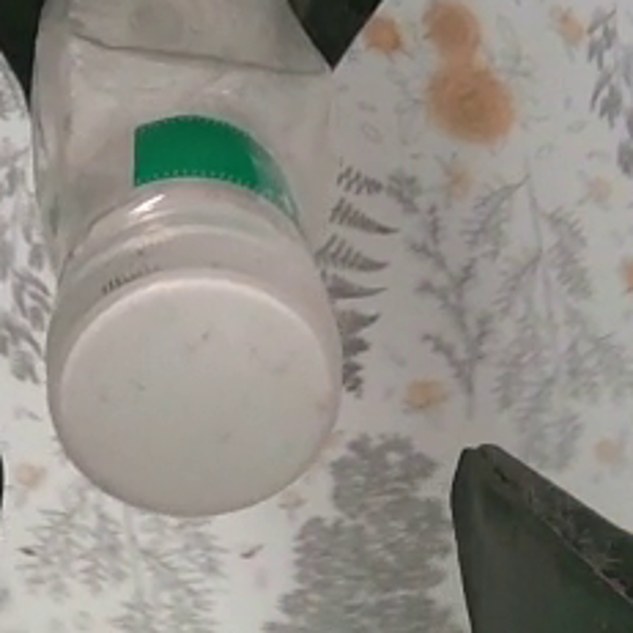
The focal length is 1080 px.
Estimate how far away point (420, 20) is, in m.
0.543
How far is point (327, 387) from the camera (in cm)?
14.4
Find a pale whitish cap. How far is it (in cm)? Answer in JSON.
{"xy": [193, 357], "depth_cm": 14.0}
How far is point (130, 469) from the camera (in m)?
0.146
